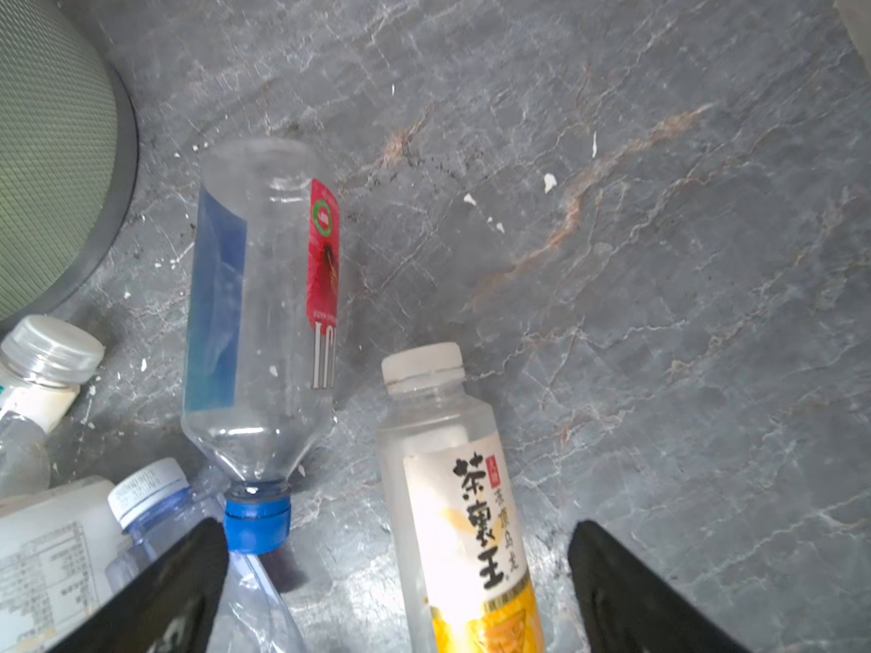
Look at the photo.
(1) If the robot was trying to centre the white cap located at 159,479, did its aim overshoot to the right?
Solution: Yes.
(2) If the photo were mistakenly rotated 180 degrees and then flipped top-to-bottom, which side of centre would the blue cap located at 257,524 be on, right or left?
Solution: Right.
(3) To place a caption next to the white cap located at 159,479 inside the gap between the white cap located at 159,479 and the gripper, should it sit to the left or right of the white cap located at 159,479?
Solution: Right.
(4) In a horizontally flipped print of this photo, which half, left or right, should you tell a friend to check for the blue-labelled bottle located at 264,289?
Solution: Right.
